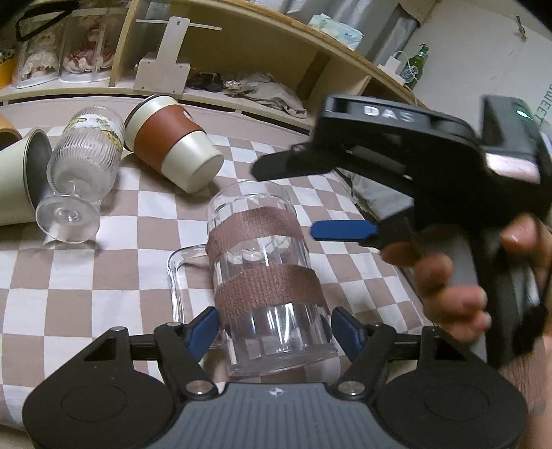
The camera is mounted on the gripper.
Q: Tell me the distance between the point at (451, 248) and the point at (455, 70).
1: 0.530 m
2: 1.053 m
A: 2
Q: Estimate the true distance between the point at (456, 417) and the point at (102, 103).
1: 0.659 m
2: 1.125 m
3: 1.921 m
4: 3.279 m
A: 1
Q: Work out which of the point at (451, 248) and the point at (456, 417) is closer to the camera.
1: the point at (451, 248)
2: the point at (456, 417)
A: 2
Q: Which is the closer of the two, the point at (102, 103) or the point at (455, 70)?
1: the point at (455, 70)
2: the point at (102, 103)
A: 2
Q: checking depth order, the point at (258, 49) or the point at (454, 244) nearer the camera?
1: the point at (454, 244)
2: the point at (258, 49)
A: 1
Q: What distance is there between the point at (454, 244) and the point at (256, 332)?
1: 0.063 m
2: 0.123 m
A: 2
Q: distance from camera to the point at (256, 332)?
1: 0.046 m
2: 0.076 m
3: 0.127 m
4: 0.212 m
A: 3
